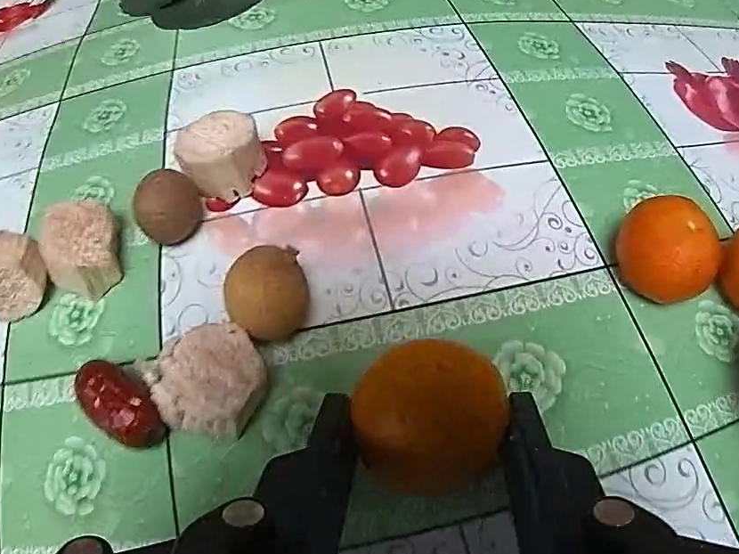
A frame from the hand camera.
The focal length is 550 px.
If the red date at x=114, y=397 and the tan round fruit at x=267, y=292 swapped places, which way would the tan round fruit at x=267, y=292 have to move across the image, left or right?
left
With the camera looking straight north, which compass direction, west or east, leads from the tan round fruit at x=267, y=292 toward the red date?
west
